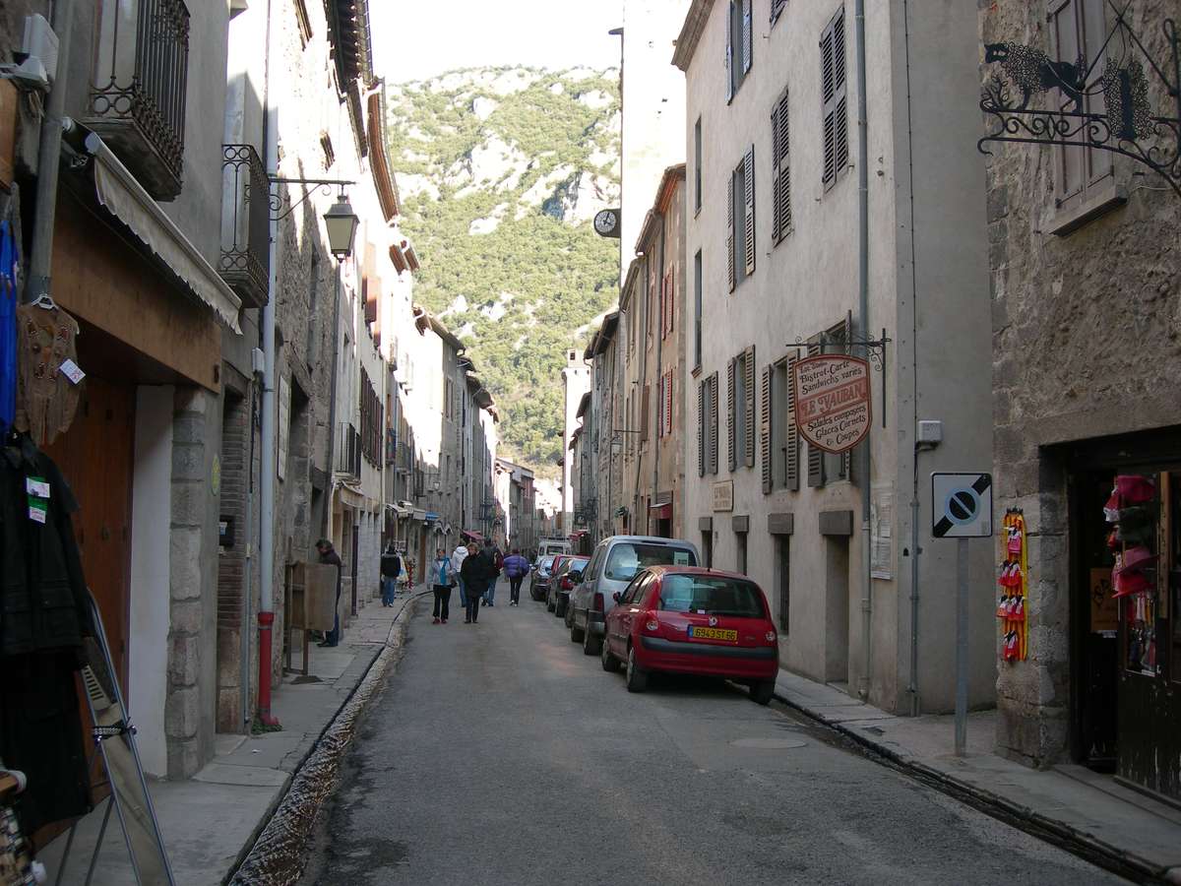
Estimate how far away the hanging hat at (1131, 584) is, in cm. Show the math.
Edge pixels: (1112, 584), (1151, 584)
Physical size ≈ 27.4 cm
Apparent size = 1151 - 1112 = 39 px
Focal length ≈ 1220 px
Depth = focal length × physical size / apparent size = 1220 × 27.4 / 39 = 857.1 cm
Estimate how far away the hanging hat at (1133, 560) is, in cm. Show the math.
Edge pixels: (1116, 560), (1152, 557)
Physical size ≈ 24.7 cm
Apparent size = √((1152 - 1116)² + (560 - 557)²) = 36 px
Depth = focal length × physical size / apparent size = 1220 × 24.7 / 36 = 837.1 cm
